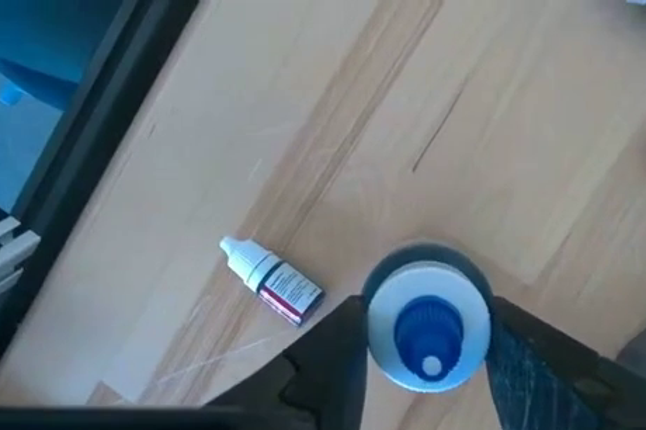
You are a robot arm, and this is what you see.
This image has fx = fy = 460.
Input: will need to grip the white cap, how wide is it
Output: 1.5 cm
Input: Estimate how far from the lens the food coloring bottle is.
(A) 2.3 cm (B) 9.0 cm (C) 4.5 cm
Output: (B)
